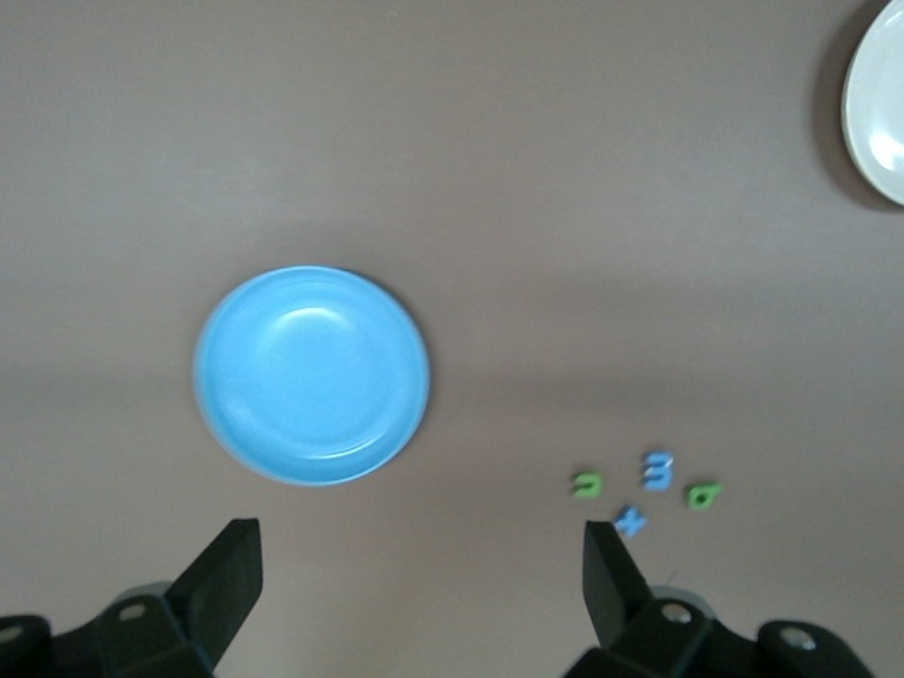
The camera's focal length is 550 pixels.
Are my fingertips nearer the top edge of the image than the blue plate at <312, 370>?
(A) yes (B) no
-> (B)
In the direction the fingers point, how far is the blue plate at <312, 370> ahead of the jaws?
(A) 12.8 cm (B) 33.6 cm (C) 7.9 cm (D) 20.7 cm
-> (B)
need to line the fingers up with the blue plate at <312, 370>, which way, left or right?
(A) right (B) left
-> (B)
